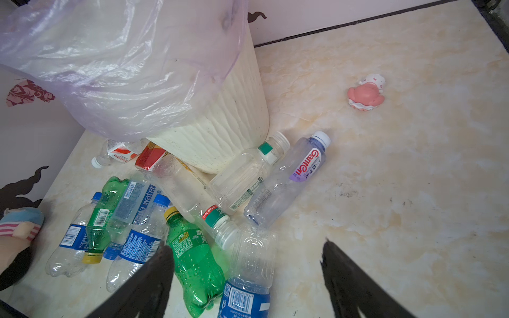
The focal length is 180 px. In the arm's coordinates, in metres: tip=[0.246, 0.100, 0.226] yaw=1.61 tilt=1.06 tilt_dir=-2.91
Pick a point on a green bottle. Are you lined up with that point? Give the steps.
Green bottle: pixel (114, 189)
Spot straight below the gripper: (296, 267)
Offset right in the image ≈ -0.377 m
Offset up in the image ≈ 0.139 m
Image right, in the arm's axes = (cos(yaw), sin(yaw)) = (cos(1.61), sin(1.61)) = (-0.039, 0.999)
Image up, in the arm's axes = (-sin(yaw), cos(yaw)) = (-0.999, -0.039)
Move = offset right * image right + offset up * image up = -0.377 * (-0.039, 0.999) + 0.139 * (-0.999, -0.039) = (-0.124, -0.382) m
New position = tip + move = (0.246, 0.100) + (-0.124, -0.382) = (0.122, -0.282) m
Distance to move = sqrt((-0.124)^2 + (-0.382)^2) = 0.402 m
Lined up (within 0.02 m)? 0.402 >= 0.02, so no
